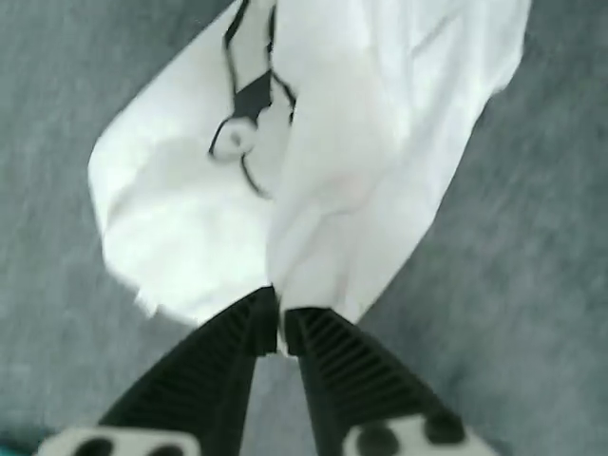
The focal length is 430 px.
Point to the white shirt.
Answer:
[360,142]

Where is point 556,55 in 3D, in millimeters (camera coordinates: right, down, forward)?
(120, -82, 203)

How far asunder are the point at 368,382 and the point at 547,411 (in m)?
0.20

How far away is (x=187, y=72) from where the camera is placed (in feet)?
0.72

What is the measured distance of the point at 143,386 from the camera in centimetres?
8.9

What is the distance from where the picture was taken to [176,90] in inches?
8.68

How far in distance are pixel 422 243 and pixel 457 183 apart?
35 mm

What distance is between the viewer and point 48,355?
0.866ft

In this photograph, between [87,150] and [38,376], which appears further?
[38,376]

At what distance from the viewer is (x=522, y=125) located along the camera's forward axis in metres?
0.21

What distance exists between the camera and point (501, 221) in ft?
0.72

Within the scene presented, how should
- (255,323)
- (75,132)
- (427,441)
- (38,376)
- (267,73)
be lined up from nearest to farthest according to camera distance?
(427,441), (255,323), (267,73), (75,132), (38,376)

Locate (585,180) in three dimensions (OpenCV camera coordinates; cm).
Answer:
(13.9, -2.4, 21.1)

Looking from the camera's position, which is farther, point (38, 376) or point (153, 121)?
point (38, 376)

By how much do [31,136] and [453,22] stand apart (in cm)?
22.3

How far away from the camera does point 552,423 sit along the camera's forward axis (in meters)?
0.24

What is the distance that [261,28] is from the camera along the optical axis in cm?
20.9
